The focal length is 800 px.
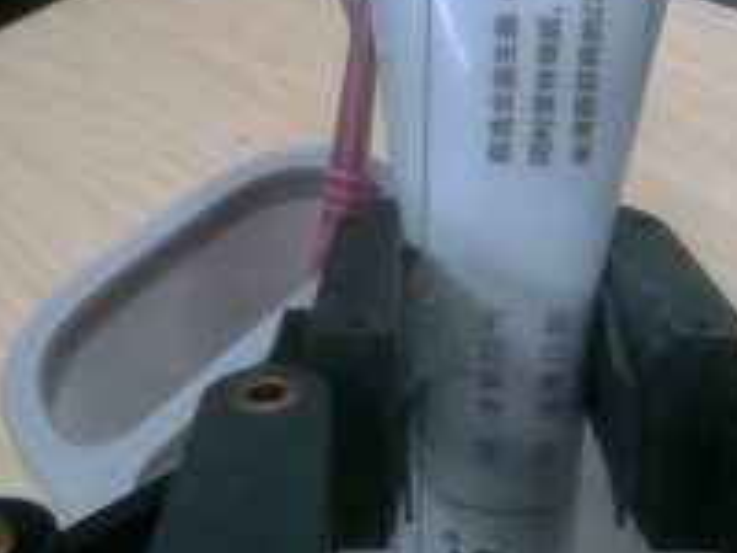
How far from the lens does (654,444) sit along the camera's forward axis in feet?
0.246

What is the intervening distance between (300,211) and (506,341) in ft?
0.281

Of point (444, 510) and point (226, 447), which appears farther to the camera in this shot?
point (444, 510)

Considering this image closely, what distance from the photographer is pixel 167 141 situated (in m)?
0.350

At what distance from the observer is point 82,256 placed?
311 millimetres

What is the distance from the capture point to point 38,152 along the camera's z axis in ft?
1.169

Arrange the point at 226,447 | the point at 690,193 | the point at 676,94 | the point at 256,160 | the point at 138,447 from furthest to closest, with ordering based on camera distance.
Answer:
1. the point at 676,94
2. the point at 690,193
3. the point at 256,160
4. the point at 138,447
5. the point at 226,447

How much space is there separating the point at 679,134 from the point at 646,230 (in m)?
0.242

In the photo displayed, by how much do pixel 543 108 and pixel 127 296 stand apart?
0.097 m

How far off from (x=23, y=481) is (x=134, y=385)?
12.3 cm

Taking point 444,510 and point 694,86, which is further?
point 694,86

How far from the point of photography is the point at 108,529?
6.7 centimetres

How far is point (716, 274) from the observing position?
0.264m

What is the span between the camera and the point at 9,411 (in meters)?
0.128

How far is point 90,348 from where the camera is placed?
5.66 inches

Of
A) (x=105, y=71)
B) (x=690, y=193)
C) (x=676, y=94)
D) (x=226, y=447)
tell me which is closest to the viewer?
(x=226, y=447)

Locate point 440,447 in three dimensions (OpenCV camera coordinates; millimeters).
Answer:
(8, 19, 92)

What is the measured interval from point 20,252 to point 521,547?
274 millimetres

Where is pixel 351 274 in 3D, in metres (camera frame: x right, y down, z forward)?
(-0.002, 0.000, 0.083)

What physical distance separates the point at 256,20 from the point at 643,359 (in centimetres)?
36.7

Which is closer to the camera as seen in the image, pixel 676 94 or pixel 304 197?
pixel 304 197

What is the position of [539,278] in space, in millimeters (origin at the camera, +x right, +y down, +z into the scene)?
(18, 0, 82)

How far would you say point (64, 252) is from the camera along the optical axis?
0.313 metres
